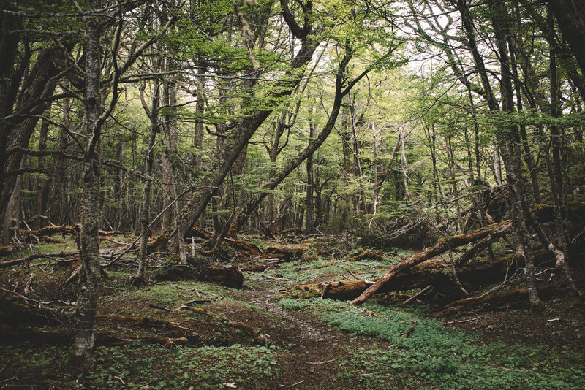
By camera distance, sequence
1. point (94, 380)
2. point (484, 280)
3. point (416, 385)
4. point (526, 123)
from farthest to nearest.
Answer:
point (484, 280) → point (526, 123) → point (416, 385) → point (94, 380)

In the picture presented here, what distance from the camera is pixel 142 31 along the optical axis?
4.71 m

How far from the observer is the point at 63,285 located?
18.6 ft

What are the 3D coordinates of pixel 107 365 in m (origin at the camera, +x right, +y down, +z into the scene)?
(-1.94, 1.78, 3.08)

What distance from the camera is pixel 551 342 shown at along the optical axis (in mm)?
3980

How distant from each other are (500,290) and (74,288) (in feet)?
27.8

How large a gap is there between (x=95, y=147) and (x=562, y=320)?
6.63 meters

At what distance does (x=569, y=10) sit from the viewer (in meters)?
2.55

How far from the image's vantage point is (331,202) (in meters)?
39.1

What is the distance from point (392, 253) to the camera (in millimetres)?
13219

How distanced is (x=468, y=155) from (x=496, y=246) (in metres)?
3.81

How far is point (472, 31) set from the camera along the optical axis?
5.41 m

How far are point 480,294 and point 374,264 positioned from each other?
14.1 ft

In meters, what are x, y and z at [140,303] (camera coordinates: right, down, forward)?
(-2.70, 1.93, 5.24)

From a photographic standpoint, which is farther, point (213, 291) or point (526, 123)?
point (213, 291)

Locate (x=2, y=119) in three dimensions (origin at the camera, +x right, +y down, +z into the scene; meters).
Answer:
(-3.00, -0.78, 3.05)

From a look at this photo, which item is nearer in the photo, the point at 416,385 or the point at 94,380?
the point at 94,380

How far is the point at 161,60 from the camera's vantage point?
6.41 meters

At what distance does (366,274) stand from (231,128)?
21.3ft

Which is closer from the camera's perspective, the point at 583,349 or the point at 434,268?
the point at 583,349

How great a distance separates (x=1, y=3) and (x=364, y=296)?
24.3 ft

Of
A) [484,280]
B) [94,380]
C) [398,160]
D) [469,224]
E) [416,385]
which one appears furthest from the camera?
[398,160]

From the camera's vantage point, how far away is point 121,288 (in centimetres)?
603
